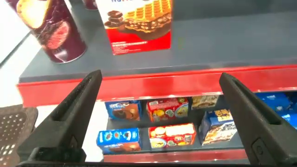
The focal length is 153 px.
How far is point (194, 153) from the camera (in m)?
0.516
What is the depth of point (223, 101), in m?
0.611
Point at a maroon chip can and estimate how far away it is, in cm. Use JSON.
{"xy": [53, 27], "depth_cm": 21.5}
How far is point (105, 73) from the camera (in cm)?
23.3
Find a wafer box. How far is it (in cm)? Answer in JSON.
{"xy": [139, 23], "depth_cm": 21.6}
